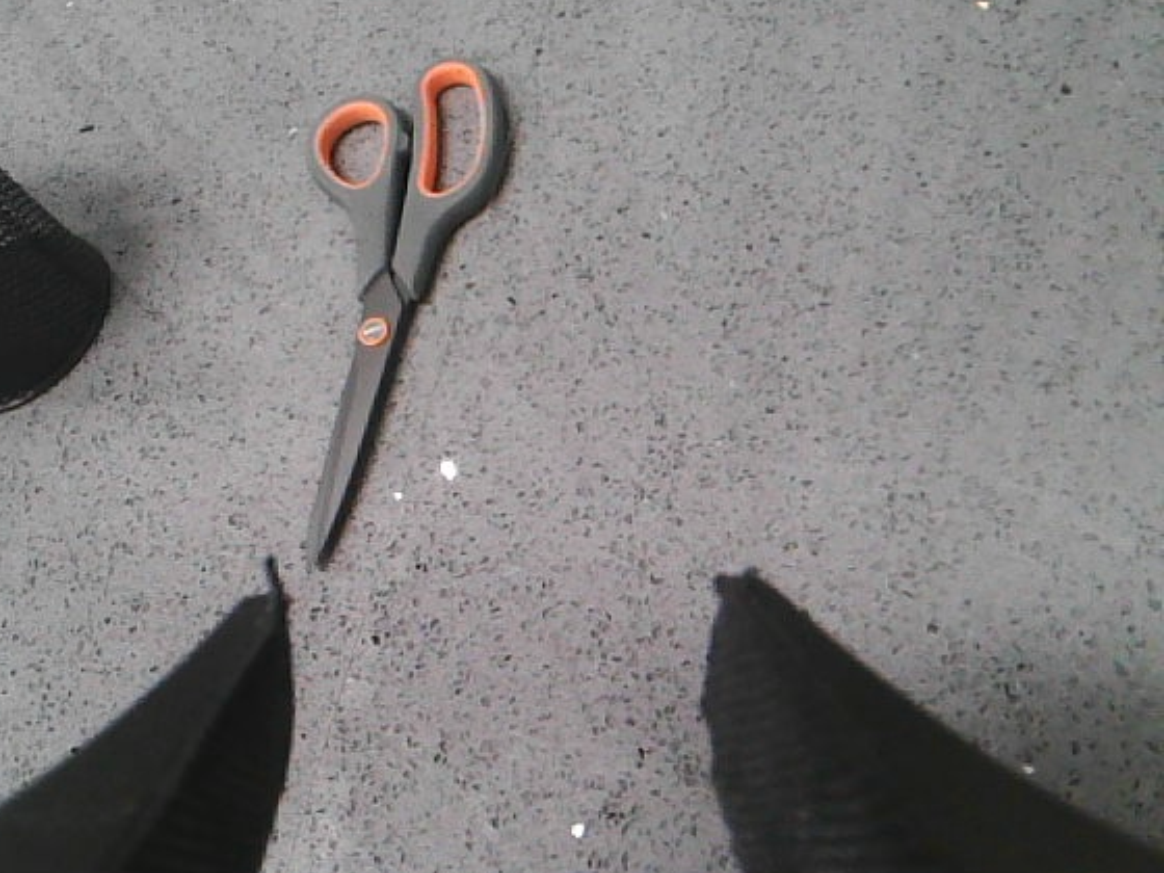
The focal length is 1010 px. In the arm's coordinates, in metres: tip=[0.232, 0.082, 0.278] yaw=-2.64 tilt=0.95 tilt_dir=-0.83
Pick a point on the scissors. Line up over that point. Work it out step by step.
Scissors: pixel (404, 213)
Spot straight below the gripper: (730, 841)
Offset right in the picture ~ -0.082 m
Offset up in the picture ~ 0.207 m
Picture right, in the arm's axes = (cos(yaw), sin(yaw)) = (cos(-2.64), sin(-2.64)) = (-0.877, -0.481)
Picture up, in the arm's axes = (-sin(yaw), cos(yaw)) = (0.481, -0.877)
Move = offset right * picture right + offset up * picture up = -0.082 * (-0.877, -0.481) + 0.207 * (0.481, -0.877) = (0.171, -0.142) m
Target = tip + move = (0.232, 0.082) + (0.171, -0.142) = (0.403, -0.060) m
Distance to move = sqrt(0.171**2 + (-0.142)**2) = 0.222 m
Lined up before moving (within 0.02 m)? 0.222 >= 0.02, so no
